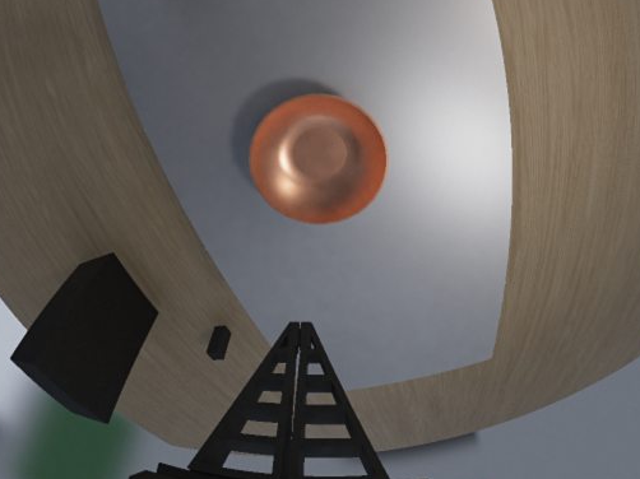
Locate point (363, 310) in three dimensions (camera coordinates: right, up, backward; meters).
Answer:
(0.082, -0.134, -0.550)

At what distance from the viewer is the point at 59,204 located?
1.408 meters

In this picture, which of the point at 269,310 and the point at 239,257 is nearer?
the point at 239,257

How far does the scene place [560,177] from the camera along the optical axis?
1.192 m

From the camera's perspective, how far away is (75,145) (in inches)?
47.03

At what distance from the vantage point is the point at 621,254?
4.780 ft

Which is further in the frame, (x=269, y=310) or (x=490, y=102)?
(x=269, y=310)

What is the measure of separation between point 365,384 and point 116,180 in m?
1.497

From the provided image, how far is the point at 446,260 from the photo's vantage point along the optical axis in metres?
0.477

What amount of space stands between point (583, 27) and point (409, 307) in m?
1.534

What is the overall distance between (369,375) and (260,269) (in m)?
0.409

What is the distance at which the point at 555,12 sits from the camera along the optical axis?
738mm

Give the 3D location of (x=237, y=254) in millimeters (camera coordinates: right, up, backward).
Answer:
(-137, -25, -485)

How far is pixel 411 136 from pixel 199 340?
215.0cm

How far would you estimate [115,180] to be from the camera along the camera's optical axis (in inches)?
51.65

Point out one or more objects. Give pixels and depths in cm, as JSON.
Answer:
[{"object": "bowl", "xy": [319, 158], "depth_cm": 38.4}]

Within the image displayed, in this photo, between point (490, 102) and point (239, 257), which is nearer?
point (490, 102)

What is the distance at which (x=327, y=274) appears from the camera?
50.2 centimetres
